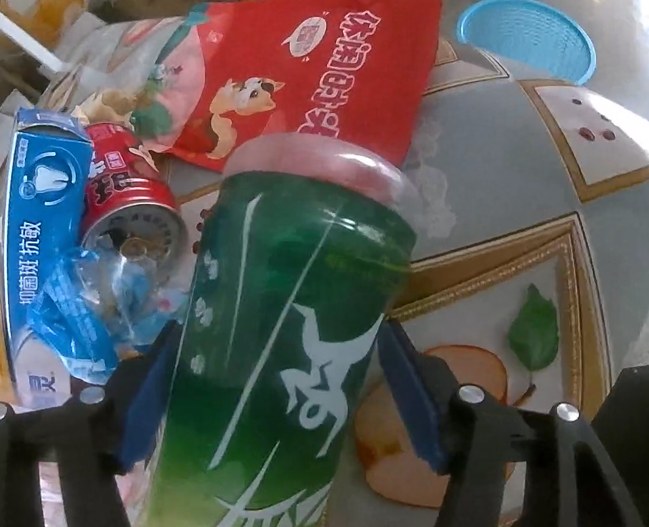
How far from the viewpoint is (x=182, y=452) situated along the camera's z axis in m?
0.081

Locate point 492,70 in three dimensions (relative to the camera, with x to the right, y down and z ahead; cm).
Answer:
(8.5, -9.1, 14.2)

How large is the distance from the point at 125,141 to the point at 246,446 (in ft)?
0.548

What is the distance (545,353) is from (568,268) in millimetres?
33

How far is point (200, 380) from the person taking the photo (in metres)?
0.085

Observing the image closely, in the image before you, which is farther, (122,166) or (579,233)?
(122,166)

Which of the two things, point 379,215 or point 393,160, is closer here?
point 379,215

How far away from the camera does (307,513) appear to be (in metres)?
0.089

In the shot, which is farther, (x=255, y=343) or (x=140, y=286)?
(x=140, y=286)

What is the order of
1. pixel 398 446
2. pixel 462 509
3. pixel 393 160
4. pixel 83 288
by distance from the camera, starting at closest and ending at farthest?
pixel 462 509 < pixel 83 288 < pixel 398 446 < pixel 393 160

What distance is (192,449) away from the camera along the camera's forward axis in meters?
0.081

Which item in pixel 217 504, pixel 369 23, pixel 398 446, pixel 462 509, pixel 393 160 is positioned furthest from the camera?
pixel 369 23

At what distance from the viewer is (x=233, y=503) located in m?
0.078

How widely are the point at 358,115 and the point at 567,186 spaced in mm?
99

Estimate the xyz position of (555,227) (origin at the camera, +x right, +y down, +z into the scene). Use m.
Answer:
(0.091, -0.012, 0.118)

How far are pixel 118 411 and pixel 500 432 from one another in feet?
0.285

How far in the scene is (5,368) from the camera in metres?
0.126

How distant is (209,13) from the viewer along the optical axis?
21.8 centimetres

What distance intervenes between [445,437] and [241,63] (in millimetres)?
229

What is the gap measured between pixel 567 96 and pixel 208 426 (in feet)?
0.628

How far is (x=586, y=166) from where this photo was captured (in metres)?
0.115

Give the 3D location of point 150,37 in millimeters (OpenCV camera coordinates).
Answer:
(-179, -239, 287)

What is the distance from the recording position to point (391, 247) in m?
0.093
